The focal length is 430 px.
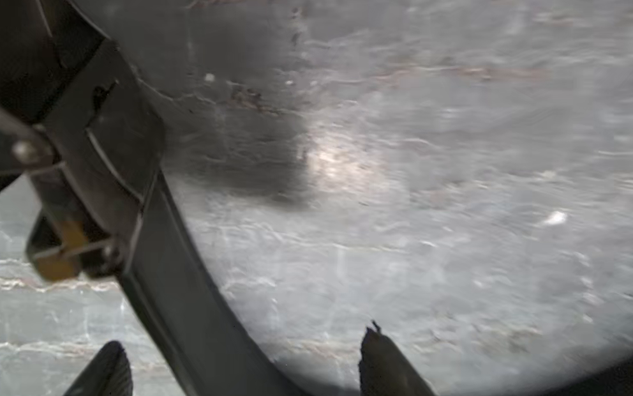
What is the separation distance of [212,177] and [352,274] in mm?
54

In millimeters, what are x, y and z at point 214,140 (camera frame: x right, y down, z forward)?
(-25, -14, 103)

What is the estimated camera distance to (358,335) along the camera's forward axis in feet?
0.50

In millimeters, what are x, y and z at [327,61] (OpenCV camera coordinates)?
(2, -31, 101)

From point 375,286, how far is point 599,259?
75 millimetres

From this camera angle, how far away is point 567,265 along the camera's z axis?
0.16 m

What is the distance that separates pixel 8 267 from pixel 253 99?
78 mm

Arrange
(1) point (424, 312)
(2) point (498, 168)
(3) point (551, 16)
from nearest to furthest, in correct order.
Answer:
(3) point (551, 16), (2) point (498, 168), (1) point (424, 312)

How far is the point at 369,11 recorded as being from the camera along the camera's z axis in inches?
3.83

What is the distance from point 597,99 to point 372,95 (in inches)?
2.49

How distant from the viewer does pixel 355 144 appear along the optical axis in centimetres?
11.4

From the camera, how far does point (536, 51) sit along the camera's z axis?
0.11m

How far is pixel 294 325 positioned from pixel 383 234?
0.04m

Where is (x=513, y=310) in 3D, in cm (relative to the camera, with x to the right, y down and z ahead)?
(6.4, 3.3, 16.4)

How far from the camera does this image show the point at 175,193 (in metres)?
0.11

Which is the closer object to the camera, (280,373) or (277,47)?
(277,47)

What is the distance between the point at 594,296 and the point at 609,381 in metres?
0.04

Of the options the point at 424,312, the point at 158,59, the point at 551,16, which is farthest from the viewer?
the point at 424,312

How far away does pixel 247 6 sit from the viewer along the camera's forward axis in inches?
3.50

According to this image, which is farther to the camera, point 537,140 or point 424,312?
point 424,312

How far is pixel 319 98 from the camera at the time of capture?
10.5 centimetres

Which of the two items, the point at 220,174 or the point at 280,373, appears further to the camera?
the point at 280,373

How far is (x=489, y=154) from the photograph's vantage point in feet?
0.42
